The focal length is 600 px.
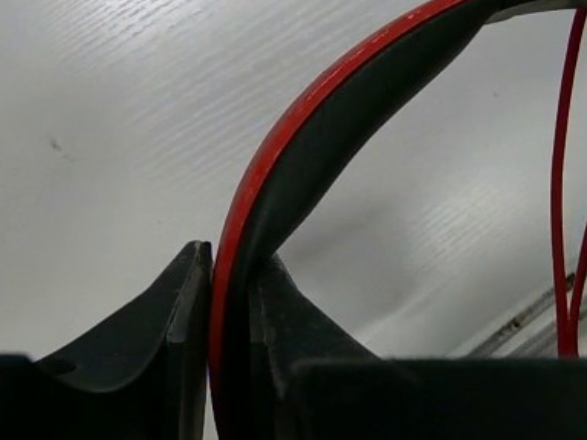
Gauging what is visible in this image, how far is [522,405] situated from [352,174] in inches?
10.15

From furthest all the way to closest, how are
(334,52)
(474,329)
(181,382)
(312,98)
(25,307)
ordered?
(474,329), (334,52), (25,307), (312,98), (181,382)

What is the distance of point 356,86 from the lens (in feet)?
0.39

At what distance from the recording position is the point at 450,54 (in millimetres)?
123

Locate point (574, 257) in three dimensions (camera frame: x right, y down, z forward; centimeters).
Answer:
(14.4, 1.9, 31.7)

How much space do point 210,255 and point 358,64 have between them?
51 millimetres

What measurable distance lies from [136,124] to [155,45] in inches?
1.47

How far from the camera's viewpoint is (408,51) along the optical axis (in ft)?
0.39

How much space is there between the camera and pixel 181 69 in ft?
0.88

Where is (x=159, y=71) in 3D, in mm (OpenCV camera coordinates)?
(-61, -68, 267)

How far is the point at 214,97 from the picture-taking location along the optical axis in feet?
0.90

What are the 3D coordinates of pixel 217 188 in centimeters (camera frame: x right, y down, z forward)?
(-3.5, -1.5, 27.6)

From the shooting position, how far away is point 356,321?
11.59 inches

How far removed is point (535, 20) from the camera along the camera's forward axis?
305 millimetres

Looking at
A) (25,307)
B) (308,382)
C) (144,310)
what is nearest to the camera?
(308,382)

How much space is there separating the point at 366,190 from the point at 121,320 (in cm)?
21.0

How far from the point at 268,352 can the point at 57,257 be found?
0.685ft

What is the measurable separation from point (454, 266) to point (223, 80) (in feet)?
0.48

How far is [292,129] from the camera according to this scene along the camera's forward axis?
118 millimetres

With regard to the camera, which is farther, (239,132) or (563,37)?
(563,37)

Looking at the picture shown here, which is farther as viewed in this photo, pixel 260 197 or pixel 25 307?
pixel 25 307

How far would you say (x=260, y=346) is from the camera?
0.08 meters

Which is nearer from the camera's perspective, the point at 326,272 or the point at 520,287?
the point at 326,272
